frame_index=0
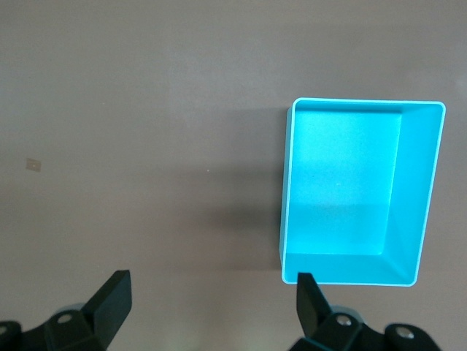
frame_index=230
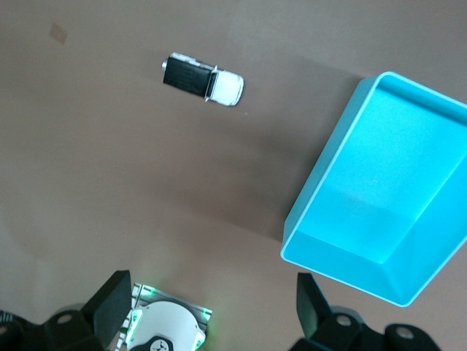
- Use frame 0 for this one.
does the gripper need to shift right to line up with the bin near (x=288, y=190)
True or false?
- true
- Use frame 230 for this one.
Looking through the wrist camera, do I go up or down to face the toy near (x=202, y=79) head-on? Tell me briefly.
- Shift up, then it points at the toy near (x=202, y=79).
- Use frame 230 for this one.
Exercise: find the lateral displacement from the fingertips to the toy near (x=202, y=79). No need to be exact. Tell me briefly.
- Probably 4 centimetres left.
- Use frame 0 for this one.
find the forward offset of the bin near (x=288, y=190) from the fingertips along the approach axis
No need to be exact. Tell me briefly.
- The bin near (x=288, y=190): 31 centimetres.
